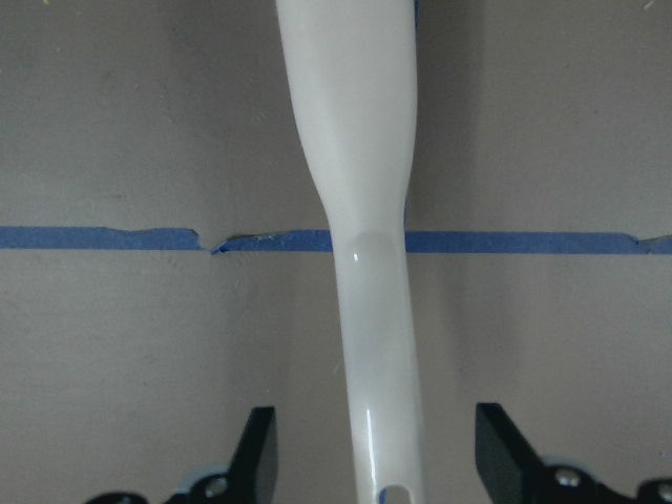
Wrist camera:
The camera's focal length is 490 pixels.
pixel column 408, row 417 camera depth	150 mm
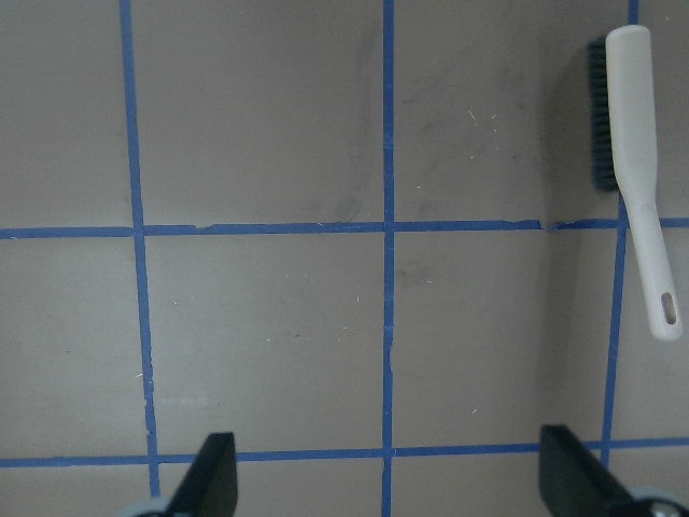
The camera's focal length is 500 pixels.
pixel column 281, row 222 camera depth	485 mm
